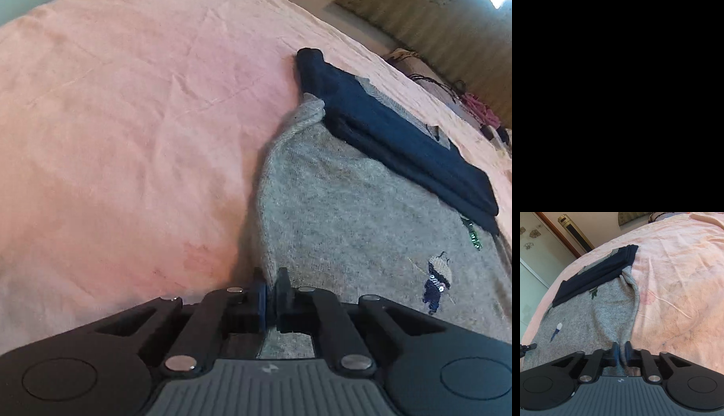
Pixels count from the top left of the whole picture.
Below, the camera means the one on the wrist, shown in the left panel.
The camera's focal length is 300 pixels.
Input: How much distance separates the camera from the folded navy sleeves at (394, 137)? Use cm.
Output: 29.4 centimeters
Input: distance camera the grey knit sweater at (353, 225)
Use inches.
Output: 7.8 inches
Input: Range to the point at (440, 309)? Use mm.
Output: 186 millimeters
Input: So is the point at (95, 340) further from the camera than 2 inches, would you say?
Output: yes
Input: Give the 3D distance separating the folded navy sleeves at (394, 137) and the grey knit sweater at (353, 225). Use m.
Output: 0.154 meters
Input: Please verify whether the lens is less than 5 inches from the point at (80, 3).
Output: no
